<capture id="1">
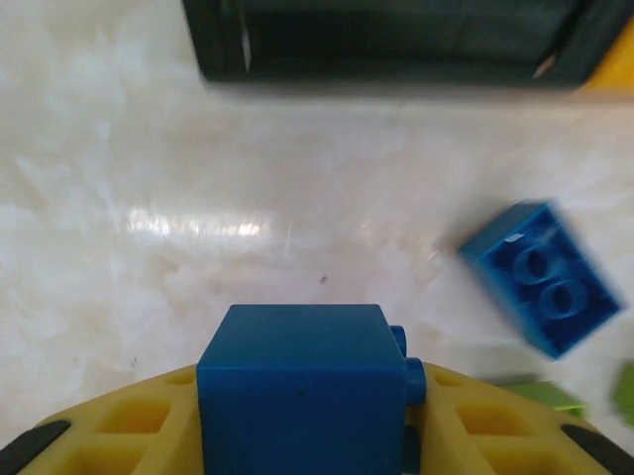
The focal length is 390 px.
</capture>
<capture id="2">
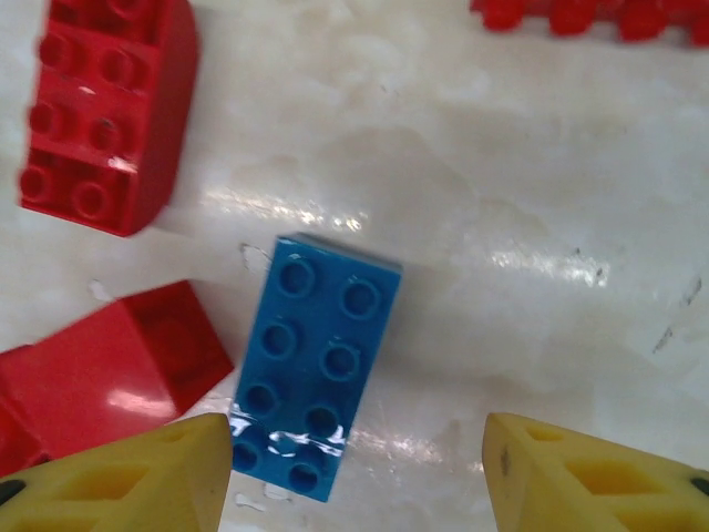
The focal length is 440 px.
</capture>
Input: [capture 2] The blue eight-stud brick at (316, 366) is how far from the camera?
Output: 0.110 m
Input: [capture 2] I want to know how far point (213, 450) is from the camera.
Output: 0.083 m
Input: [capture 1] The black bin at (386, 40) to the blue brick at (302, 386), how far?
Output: 0.096 m
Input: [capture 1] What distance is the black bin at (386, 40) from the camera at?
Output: 0.111 m
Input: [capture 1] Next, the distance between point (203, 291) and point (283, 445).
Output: 0.090 m
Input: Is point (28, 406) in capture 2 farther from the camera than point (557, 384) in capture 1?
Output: No
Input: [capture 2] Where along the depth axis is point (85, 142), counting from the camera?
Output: 0.106 m
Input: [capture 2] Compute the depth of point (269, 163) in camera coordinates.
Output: 0.123 m
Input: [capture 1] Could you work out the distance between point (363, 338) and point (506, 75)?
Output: 0.093 m
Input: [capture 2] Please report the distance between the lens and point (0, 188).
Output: 0.135 m
